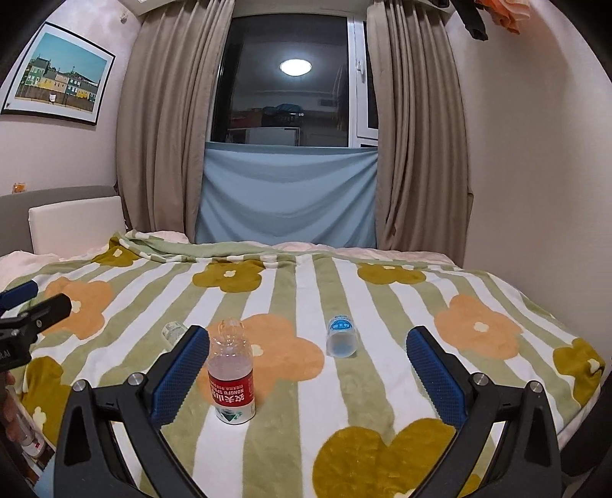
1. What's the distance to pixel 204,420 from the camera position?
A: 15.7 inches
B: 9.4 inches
B: 9.4 inches
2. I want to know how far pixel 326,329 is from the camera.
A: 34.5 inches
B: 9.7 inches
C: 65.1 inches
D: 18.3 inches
D: 18.3 inches
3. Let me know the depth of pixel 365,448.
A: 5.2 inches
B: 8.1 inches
B: 8.1 inches
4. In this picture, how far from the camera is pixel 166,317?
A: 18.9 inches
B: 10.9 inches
A: 18.9 inches
